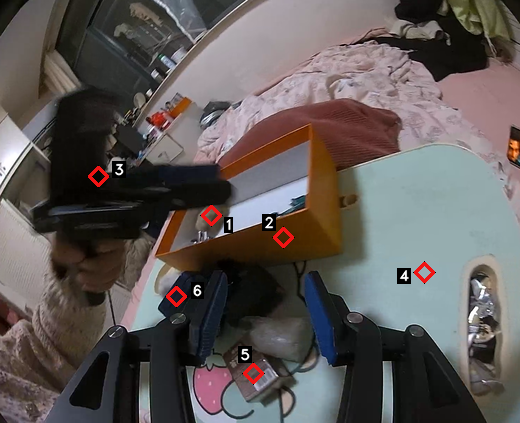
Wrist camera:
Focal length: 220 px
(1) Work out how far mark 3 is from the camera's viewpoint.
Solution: About 0.119 m.
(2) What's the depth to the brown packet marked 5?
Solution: About 0.133 m.
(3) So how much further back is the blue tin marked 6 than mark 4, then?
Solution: About 0.086 m.
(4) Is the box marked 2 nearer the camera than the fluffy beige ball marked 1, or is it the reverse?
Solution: The box.
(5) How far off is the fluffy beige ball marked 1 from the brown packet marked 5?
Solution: About 0.244 m.
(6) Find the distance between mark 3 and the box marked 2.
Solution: About 0.149 m.
